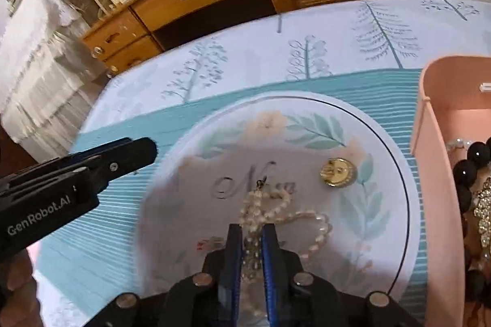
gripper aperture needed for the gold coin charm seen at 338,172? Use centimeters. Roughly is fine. 2 cm.
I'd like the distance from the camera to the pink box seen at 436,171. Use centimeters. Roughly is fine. 9 cm.
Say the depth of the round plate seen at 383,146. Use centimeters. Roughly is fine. 14 cm.
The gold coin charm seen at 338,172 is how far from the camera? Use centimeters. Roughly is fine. 14 cm.
